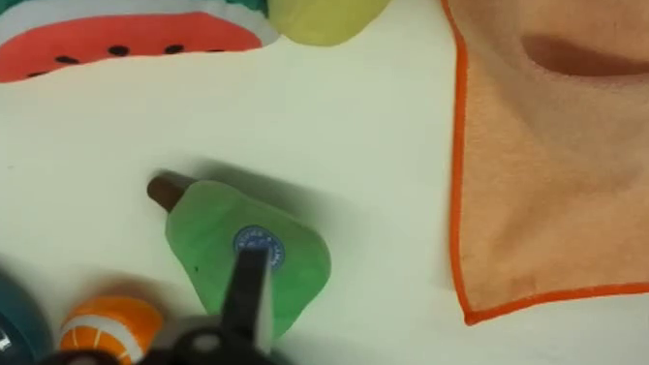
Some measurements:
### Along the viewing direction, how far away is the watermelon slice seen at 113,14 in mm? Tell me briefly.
I'd say 271 mm.

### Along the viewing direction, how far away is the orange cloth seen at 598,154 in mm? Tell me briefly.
I'd say 324 mm.

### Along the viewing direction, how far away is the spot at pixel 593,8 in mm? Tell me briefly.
I'd say 297 mm.

